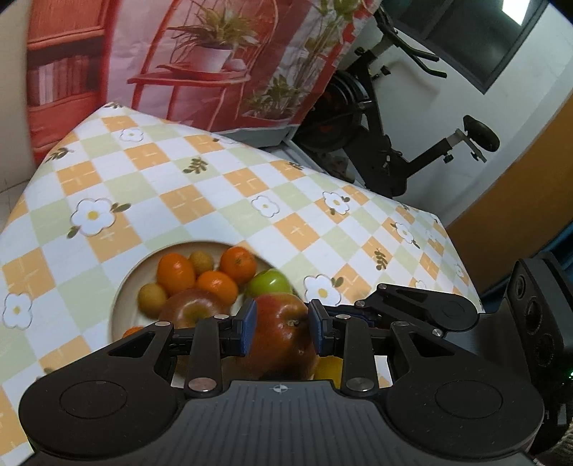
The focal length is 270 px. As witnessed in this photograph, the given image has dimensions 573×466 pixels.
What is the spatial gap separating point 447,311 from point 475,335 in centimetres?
3.1

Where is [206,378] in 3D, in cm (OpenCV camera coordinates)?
(-2.0, 3.7, 6.5)

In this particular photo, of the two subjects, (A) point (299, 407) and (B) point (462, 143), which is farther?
(B) point (462, 143)

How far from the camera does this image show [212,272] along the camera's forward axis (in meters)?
0.248

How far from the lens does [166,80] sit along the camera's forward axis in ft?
2.000

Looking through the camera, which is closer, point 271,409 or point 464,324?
point 271,409

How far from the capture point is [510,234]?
0.714 metres

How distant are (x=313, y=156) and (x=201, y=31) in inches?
41.47

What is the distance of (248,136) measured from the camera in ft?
3.716

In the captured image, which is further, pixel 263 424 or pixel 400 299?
pixel 400 299

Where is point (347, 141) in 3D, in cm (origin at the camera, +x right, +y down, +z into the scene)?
(36.1, -54.5, 134.6)

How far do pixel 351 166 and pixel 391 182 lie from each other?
0.279 m

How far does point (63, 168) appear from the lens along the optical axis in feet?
0.857

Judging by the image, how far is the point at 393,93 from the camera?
1287 mm

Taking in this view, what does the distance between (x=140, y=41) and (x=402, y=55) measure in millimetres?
1384

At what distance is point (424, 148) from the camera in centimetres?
130.5

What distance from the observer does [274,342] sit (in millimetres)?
149
